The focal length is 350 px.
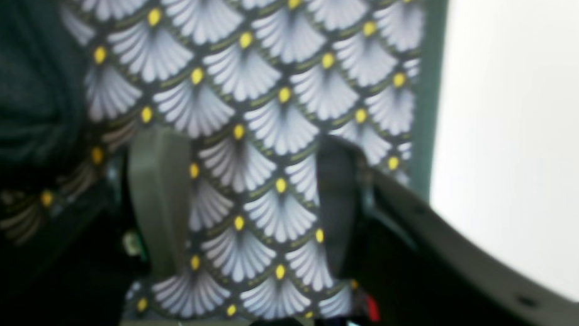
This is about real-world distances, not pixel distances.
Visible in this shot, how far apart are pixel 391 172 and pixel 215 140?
8.5 cm

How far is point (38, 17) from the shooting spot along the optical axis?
12.0 cm

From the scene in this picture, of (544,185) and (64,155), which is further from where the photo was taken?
(544,185)

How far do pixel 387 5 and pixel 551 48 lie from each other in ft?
0.329

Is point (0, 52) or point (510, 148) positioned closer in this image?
point (0, 52)

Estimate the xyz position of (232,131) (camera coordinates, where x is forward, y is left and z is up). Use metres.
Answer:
(0.148, 0.025, 0.013)

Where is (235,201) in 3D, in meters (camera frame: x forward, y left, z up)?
(0.149, 0.024, -0.017)

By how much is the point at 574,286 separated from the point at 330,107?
176mm

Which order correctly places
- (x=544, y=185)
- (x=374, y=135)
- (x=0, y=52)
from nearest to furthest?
(x=0, y=52) < (x=374, y=135) < (x=544, y=185)

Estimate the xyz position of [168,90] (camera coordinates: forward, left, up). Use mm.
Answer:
(140, 50, 30)

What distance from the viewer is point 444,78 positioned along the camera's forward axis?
180 millimetres

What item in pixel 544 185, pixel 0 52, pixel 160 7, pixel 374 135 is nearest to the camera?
pixel 0 52

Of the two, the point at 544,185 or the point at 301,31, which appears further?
the point at 544,185

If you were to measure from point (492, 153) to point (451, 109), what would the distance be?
0.033m

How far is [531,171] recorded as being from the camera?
198 mm

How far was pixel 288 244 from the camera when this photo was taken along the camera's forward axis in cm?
15.6

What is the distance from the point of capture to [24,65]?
0.119 m

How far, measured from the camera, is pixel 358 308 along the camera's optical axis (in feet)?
0.547

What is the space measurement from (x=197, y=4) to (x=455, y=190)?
15.0 centimetres

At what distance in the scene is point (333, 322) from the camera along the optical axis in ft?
0.564

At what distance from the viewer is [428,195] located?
0.581 feet

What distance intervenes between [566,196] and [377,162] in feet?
0.388

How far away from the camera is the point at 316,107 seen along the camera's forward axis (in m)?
0.159
